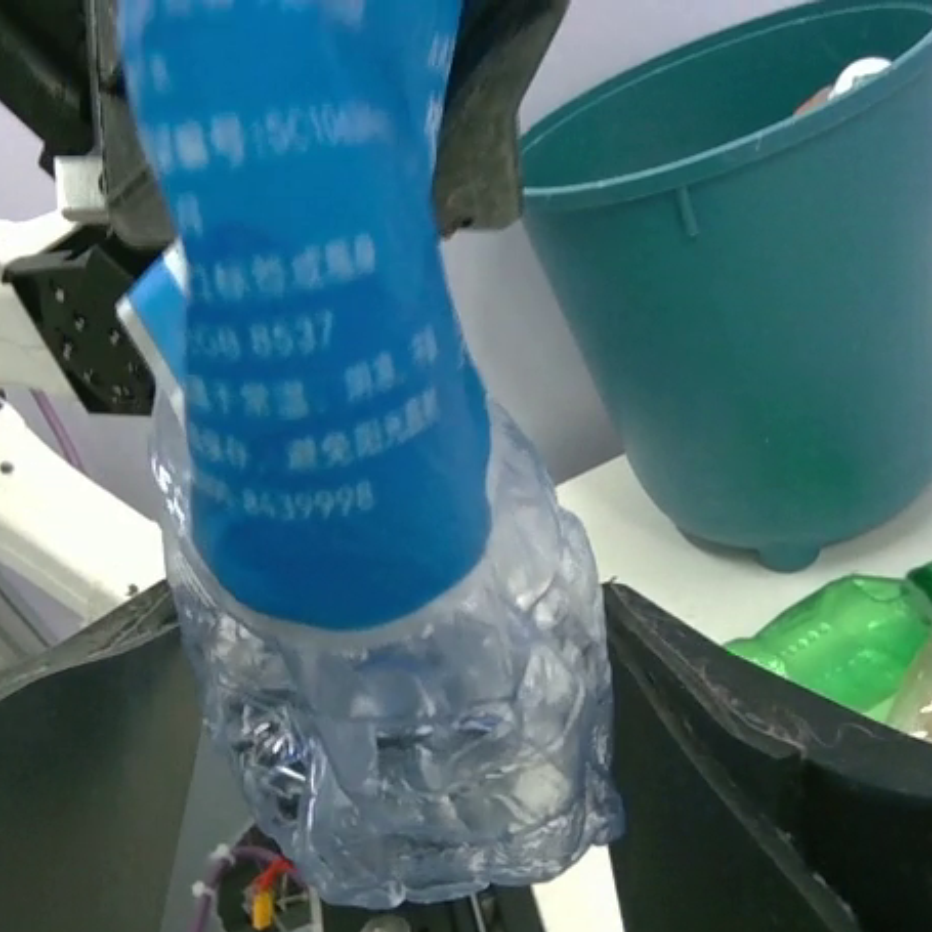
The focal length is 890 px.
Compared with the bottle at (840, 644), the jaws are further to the left in the image.
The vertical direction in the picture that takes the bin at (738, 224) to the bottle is down.
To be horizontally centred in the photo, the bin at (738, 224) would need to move left.
